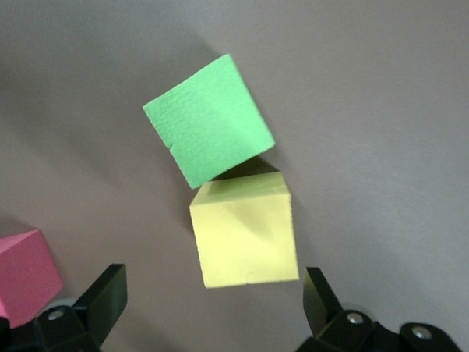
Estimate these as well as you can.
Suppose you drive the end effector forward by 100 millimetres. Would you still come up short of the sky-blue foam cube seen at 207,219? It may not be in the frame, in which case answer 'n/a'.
n/a

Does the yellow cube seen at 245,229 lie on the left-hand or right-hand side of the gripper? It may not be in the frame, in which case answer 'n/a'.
Right.

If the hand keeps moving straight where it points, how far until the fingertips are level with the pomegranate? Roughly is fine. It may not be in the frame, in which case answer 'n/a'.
n/a

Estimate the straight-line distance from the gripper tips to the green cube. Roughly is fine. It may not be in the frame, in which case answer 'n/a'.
91 millimetres.

